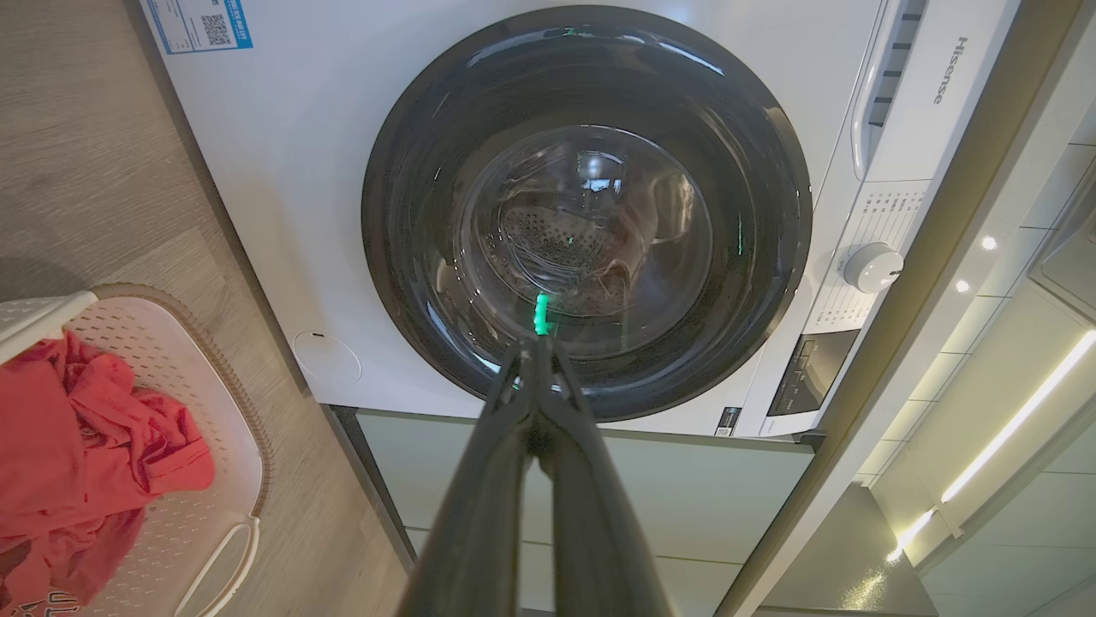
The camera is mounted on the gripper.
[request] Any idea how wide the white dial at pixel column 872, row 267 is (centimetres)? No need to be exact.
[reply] 5 cm
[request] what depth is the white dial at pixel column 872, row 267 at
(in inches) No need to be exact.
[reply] 17 in
